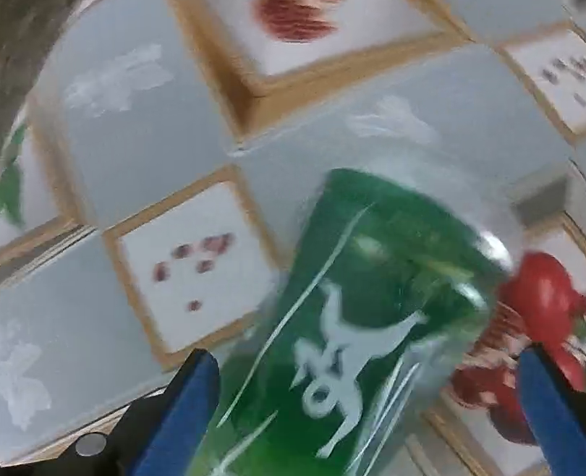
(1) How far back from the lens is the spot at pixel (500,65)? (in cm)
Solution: 20.0
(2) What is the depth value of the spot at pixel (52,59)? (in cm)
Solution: 22.4
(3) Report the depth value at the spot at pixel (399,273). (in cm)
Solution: 12.1
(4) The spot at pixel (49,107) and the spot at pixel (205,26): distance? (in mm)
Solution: 97
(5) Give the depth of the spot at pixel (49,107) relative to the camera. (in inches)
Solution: 8.4
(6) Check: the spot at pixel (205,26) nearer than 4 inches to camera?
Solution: no
